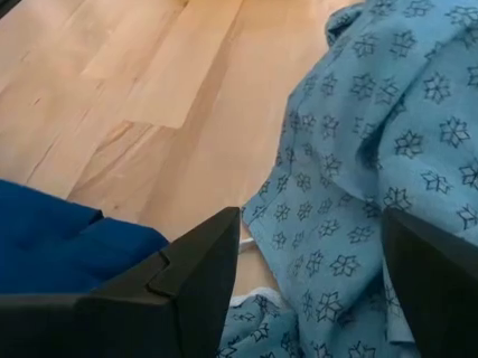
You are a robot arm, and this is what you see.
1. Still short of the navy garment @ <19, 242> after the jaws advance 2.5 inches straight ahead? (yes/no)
No.
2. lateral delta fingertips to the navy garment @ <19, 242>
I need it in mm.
Best guess: 121 millimeters to the left.
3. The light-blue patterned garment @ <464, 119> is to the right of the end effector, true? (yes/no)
Yes.
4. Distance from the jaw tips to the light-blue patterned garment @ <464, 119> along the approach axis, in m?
That'd be 0.010 meters.
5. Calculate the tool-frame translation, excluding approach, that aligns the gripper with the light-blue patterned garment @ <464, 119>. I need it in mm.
It's 43 millimeters to the right and 30 millimeters up in the gripper's frame.
